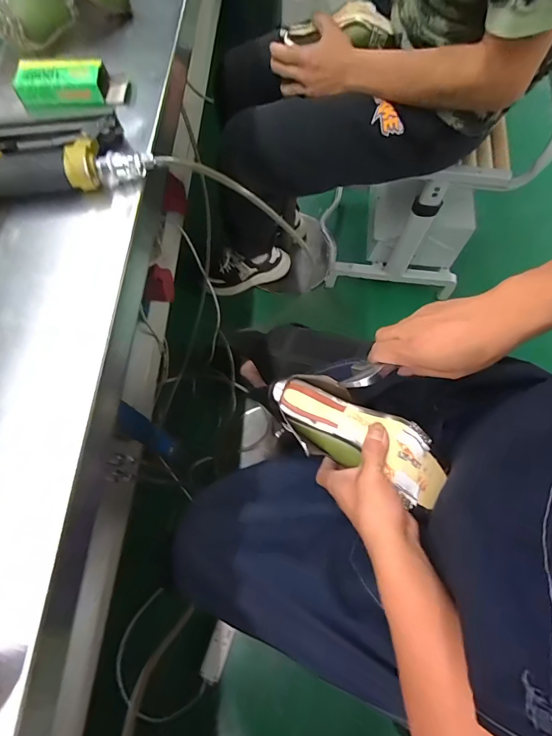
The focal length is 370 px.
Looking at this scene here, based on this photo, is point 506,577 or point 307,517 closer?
point 506,577

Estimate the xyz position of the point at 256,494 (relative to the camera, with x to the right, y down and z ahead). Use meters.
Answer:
(-0.027, 0.168, 0.479)

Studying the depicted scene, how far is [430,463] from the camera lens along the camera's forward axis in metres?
0.415

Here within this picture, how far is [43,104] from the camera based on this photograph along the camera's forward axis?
18.43 inches

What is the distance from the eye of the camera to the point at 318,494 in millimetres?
480

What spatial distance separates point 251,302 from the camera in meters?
1.209

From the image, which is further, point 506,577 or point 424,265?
point 424,265

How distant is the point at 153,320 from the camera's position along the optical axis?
32.00 inches

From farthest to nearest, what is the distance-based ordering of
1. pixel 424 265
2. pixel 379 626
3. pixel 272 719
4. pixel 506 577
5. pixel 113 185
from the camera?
pixel 424 265 → pixel 272 719 → pixel 113 185 → pixel 379 626 → pixel 506 577

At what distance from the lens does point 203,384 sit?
1.007 meters

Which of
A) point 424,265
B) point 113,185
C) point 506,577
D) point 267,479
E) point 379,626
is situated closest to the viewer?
point 506,577

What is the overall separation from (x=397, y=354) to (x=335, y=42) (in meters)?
0.677

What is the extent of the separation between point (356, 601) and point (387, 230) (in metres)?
0.933

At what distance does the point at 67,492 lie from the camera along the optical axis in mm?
284

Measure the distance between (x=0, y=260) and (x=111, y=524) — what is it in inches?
20.83

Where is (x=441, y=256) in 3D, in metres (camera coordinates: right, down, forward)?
(0.477, -0.319, 1.089)

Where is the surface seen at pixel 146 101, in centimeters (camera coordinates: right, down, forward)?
(-16.9, -34.3, 47.8)

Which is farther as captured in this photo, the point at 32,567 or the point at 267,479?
the point at 267,479

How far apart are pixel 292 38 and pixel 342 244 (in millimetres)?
709

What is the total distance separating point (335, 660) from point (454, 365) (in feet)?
1.097

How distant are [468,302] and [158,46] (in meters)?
0.595

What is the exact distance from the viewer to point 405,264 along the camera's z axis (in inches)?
43.93

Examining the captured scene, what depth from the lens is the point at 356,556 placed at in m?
0.432
